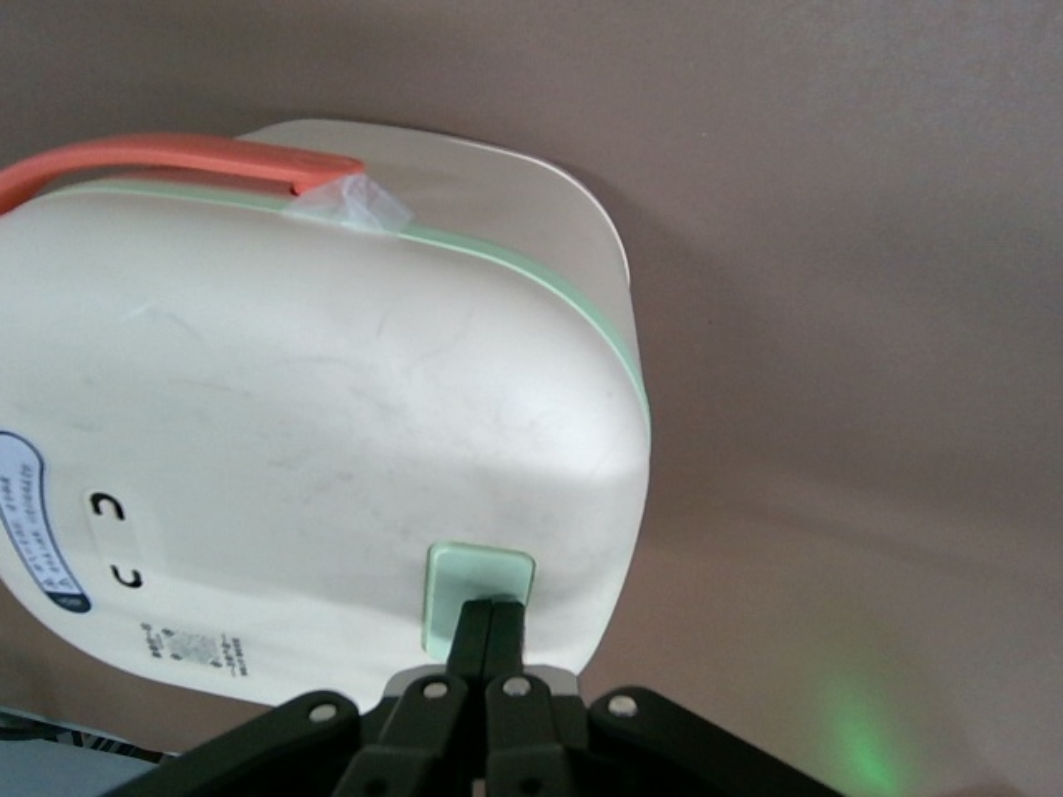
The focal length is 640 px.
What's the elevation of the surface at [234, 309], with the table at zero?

It's 6.8 in up.

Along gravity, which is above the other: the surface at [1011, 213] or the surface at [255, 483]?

It's the surface at [255, 483].

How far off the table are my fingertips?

I'd estimate 7.3 in.

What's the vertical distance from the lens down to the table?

The camera is at 11.3 in.

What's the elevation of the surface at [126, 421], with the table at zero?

Its height is 7.1 in.

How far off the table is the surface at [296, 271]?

Its height is 6.6 in.

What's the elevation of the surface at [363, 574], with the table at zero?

It's 7.1 in up.

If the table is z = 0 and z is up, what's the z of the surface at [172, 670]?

It's 7.1 in up.

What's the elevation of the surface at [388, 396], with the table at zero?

Its height is 7.0 in.

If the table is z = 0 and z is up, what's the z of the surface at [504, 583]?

Its height is 7.2 in.

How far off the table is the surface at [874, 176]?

It's 0.0 in up.

